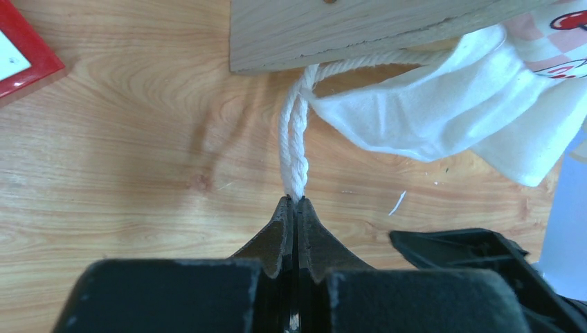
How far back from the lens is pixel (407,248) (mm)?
Depth: 186 mm.
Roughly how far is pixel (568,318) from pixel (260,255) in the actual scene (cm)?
About 18.2 cm.
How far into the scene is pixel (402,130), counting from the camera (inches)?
Looks like 6.6 in.
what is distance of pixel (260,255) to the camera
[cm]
Pixel (260,255) sits about 8.0 cm away.
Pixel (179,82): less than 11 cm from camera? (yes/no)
no
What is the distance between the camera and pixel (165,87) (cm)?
About 17.0 cm.
